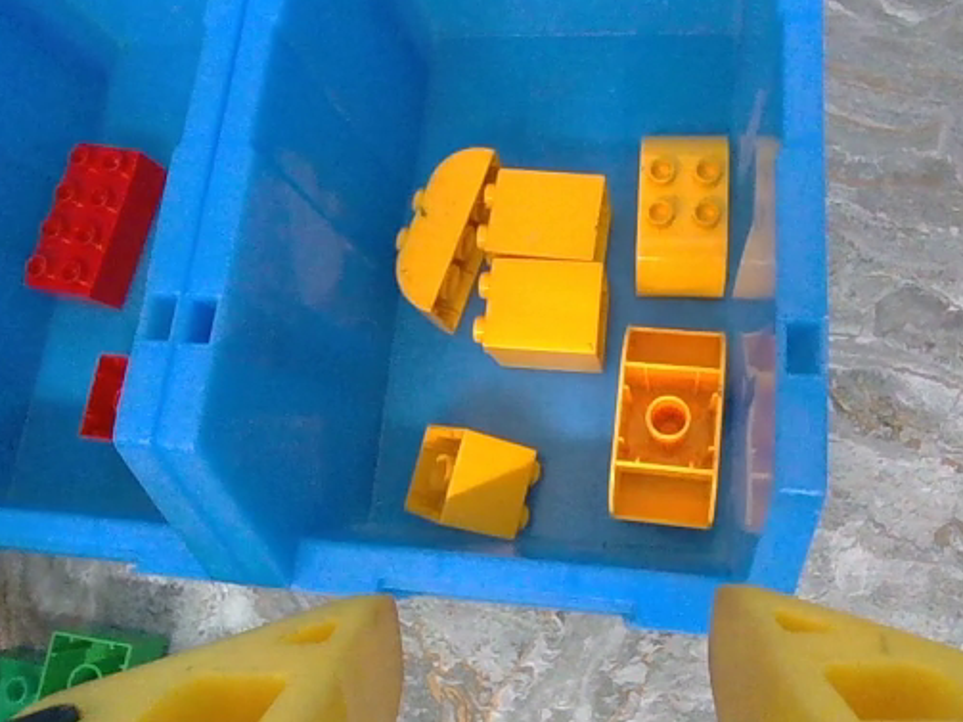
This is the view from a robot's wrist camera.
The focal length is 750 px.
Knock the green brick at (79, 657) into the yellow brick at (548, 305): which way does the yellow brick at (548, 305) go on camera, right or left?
right
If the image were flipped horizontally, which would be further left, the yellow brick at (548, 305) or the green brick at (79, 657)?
the yellow brick
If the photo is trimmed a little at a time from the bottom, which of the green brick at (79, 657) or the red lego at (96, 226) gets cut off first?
the green brick
